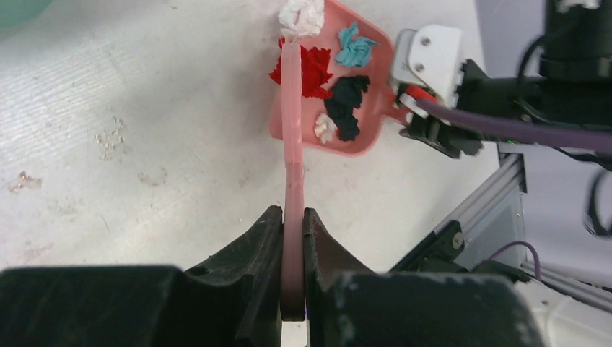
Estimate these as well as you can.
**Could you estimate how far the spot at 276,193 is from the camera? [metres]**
0.358m

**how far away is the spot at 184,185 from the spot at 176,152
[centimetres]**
3.3cm

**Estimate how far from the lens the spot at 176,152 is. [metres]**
0.295m

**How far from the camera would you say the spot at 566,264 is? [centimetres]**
65.5cm

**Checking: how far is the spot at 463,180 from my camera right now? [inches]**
21.1in

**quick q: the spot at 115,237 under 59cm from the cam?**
Yep

